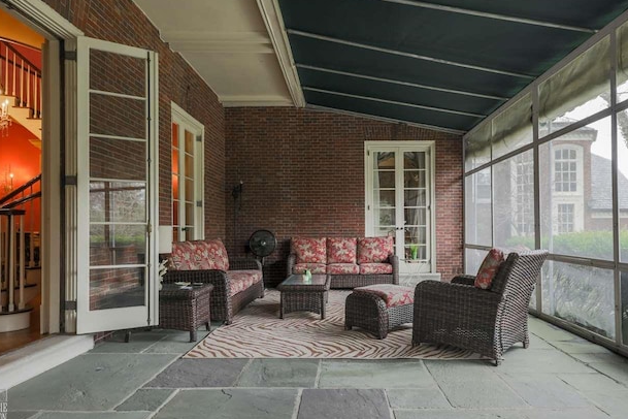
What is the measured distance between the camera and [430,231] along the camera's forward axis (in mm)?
8059

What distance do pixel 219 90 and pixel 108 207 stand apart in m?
4.22

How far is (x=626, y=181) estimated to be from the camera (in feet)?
11.4

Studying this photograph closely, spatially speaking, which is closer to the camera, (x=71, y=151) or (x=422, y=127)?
(x=71, y=151)

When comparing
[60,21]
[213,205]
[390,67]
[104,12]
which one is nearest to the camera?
[60,21]

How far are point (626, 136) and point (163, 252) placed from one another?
13.5 ft

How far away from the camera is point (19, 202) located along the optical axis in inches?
179

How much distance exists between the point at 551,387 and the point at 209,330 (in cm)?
302

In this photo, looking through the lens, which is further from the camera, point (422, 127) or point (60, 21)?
point (422, 127)

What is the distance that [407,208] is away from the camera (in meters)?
8.11

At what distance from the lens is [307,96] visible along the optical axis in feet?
24.9

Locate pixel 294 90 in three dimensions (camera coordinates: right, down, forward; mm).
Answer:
(-308, -1884, 7009)

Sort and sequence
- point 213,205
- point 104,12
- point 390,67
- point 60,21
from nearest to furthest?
1. point 60,21
2. point 104,12
3. point 390,67
4. point 213,205

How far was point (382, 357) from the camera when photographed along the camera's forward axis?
3526 mm

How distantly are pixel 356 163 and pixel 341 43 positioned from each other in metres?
3.22

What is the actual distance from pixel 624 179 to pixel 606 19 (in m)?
1.33

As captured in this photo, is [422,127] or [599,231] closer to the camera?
[599,231]

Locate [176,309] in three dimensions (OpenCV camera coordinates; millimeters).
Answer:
(-1267, 920, 4083)

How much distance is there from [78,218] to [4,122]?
3380 millimetres

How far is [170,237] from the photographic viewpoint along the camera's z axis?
4331 millimetres

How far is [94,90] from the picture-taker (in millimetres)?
3748

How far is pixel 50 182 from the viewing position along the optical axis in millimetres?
3643

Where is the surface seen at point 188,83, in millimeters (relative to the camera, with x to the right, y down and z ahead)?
(-1794, -1802, 6330)
